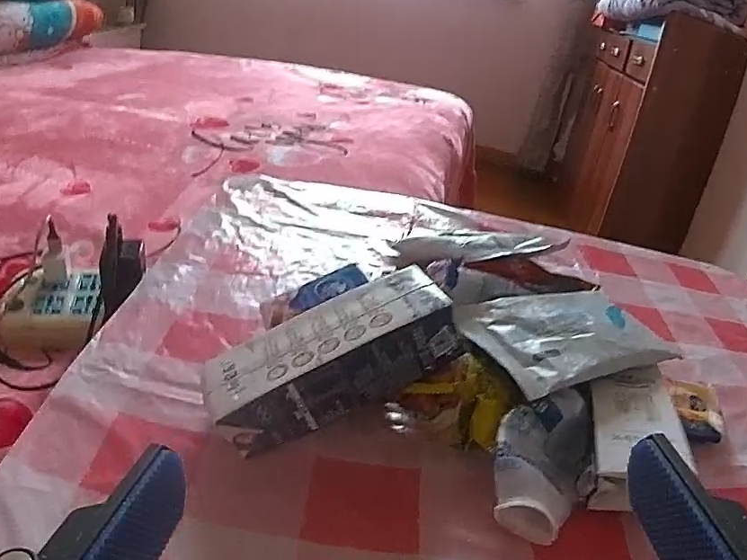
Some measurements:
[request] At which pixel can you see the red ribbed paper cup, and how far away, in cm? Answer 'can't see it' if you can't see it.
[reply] can't see it
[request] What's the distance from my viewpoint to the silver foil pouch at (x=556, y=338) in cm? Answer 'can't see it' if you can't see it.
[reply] Approx. 32.1 cm.
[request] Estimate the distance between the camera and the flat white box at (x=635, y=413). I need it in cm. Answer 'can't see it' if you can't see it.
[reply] Approx. 29.0 cm.
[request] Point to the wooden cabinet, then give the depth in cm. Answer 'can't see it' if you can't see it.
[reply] (x=662, y=119), 150.6 cm
